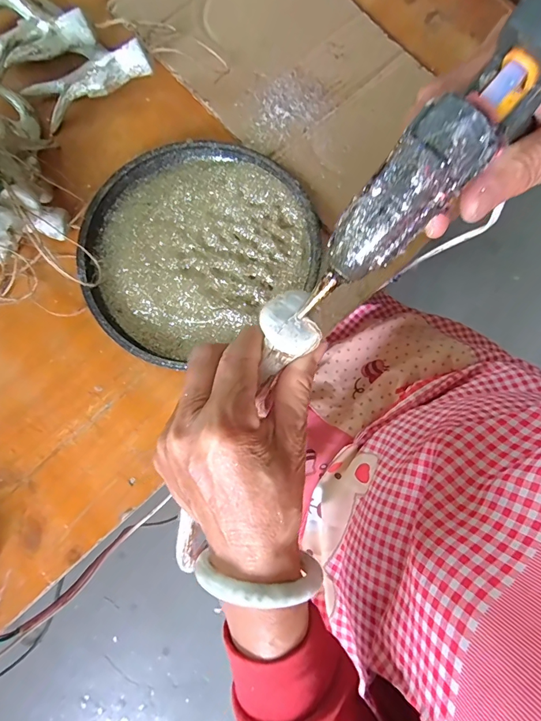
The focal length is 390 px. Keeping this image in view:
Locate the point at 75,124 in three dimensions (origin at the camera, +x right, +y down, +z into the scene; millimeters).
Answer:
(-216, -260, 431)

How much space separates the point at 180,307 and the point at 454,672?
332 millimetres

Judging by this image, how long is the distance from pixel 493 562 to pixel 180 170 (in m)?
0.427

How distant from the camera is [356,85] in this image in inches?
16.78

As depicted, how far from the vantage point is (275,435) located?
0.198 metres

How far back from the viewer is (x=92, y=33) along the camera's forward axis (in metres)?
0.408

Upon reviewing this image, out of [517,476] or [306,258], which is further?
[306,258]

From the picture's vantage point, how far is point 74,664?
34.02 inches

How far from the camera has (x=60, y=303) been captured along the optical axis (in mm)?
385

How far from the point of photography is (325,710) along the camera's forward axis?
0.676 ft

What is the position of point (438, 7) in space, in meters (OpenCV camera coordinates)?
(0.193, -0.407, 0.450)

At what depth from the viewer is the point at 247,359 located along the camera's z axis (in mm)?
200

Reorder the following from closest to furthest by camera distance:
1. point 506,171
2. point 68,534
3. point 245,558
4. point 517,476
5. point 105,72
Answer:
point 506,171 → point 245,558 → point 517,476 → point 68,534 → point 105,72

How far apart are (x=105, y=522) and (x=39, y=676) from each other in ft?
2.646

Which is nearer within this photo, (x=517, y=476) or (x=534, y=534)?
(x=534, y=534)

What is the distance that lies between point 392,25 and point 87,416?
21.26 inches

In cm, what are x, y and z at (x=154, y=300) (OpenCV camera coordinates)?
(-11.4, -5.9, 38.5)

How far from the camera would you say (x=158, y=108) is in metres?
0.433

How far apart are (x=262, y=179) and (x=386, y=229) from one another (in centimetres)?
29.0

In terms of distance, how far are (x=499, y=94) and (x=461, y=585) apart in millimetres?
220

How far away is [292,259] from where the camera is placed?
391mm

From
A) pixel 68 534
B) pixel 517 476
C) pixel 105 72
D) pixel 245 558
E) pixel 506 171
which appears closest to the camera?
pixel 506 171
